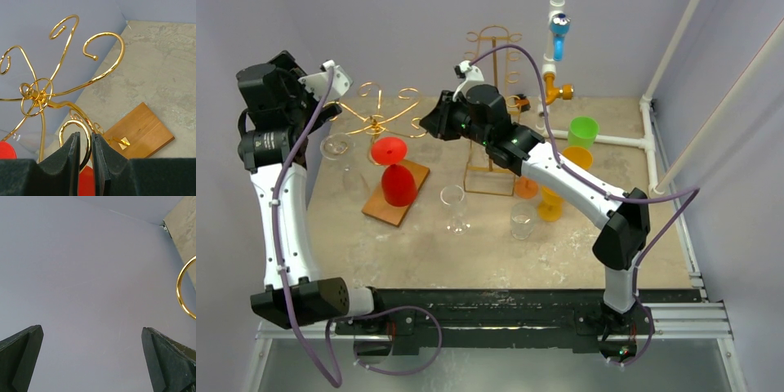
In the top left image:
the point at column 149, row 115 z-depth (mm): 447
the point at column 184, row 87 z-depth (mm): 453
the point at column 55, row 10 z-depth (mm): 517
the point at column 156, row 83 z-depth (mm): 502
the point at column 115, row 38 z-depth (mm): 690
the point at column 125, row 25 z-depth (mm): 708
